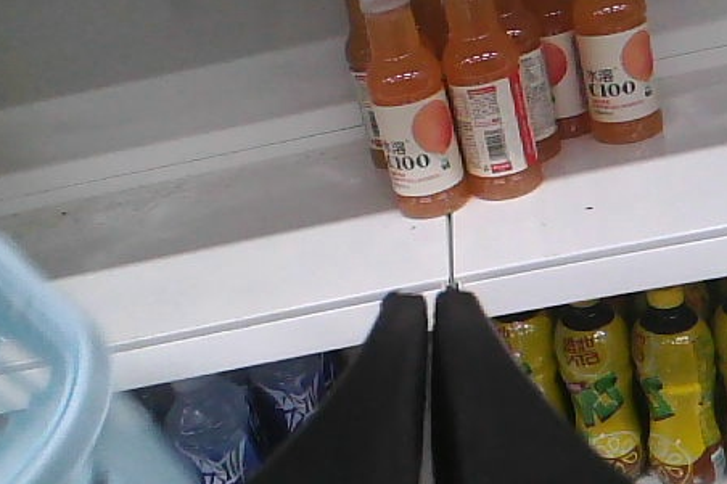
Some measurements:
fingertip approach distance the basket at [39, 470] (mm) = 93
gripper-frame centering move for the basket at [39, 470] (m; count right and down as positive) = [-0.117, 0.107]
